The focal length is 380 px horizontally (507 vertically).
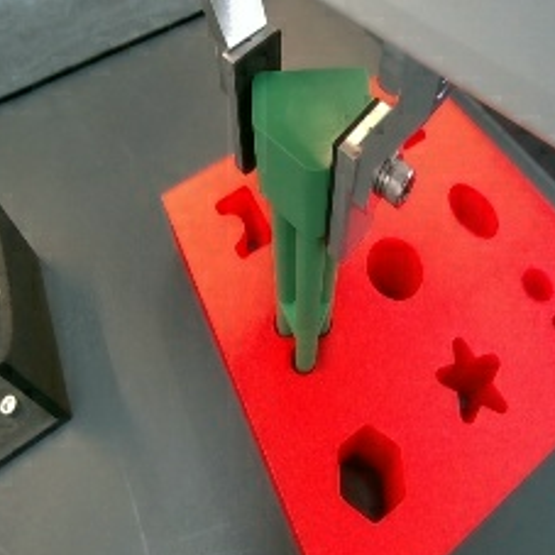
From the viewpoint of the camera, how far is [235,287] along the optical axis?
9.35 inches

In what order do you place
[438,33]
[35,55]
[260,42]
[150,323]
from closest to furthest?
[438,33], [260,42], [150,323], [35,55]

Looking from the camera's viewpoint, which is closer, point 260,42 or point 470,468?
point 260,42

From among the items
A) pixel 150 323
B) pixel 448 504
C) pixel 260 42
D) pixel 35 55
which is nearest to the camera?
pixel 260 42

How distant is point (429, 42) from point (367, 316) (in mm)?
166

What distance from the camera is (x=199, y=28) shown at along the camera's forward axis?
1.426 feet

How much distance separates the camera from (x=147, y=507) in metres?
0.234

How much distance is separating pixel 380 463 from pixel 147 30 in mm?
411

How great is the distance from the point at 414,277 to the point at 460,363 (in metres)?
0.050

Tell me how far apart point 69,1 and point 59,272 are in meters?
0.241

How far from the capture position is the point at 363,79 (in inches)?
5.10

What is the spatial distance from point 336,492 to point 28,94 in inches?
16.60

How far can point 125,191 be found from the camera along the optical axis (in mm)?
337

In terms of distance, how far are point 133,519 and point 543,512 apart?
9.71 inches

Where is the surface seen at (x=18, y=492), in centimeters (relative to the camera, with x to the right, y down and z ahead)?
(-16.3, 10.2, 23.9)

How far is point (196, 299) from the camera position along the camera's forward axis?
0.292 meters

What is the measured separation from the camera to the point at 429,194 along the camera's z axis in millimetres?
263

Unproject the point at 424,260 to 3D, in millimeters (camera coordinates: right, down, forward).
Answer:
(93, -8, 242)

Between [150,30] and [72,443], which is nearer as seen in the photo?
[72,443]

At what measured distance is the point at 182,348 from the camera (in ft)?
0.905

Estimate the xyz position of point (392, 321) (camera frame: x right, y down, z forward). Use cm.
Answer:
(6.8, 1.9, 22.5)

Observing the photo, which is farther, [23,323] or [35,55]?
[35,55]

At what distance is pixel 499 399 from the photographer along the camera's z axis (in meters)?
0.207
